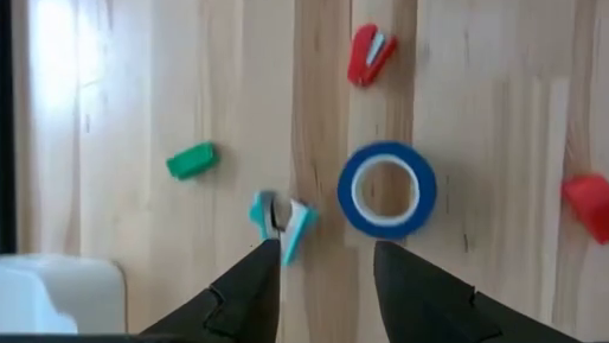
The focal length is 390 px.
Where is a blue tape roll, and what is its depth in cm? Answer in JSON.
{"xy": [391, 228], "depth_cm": 24.4}
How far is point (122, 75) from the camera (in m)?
0.348
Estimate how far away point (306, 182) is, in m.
0.289
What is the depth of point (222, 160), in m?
0.315
